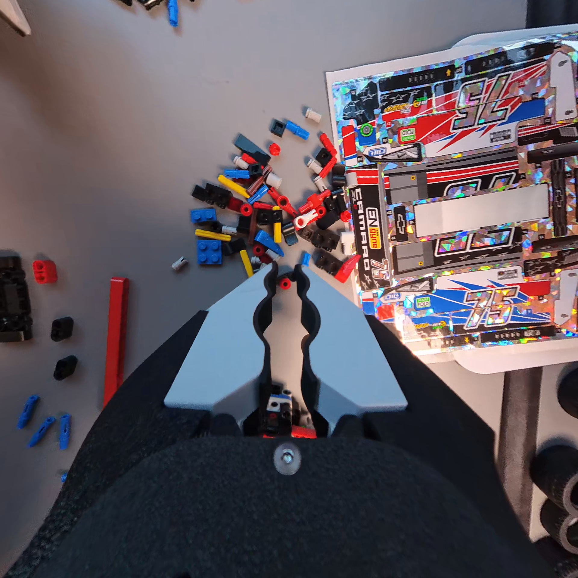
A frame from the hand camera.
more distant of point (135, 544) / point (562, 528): point (562, 528)
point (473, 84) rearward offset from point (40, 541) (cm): 11.1
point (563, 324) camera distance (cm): 16.7
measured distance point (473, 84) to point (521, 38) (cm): 4.5
